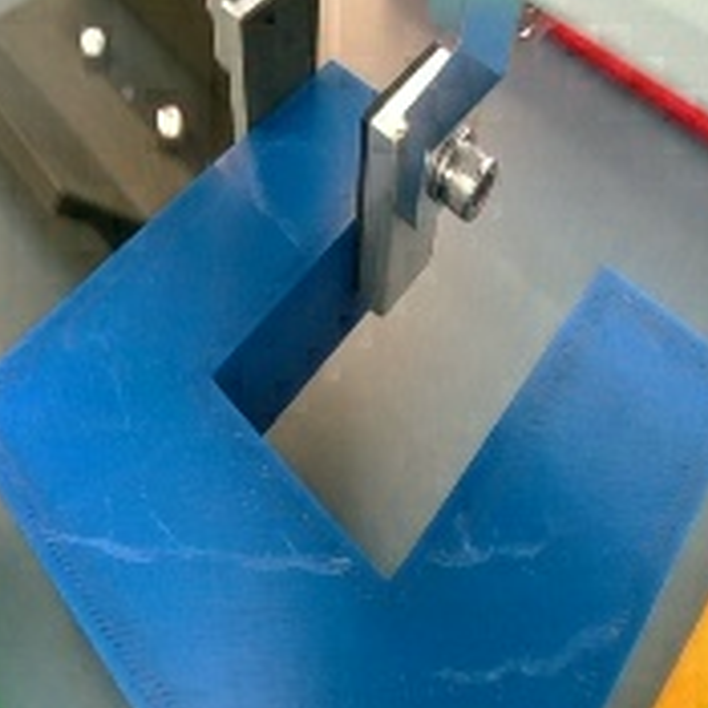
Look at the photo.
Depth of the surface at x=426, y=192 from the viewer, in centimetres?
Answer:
13 centimetres
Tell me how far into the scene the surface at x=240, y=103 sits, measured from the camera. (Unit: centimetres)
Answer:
15 centimetres
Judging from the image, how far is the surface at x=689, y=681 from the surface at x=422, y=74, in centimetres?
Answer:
12 centimetres
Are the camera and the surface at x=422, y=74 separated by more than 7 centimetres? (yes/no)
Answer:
Yes
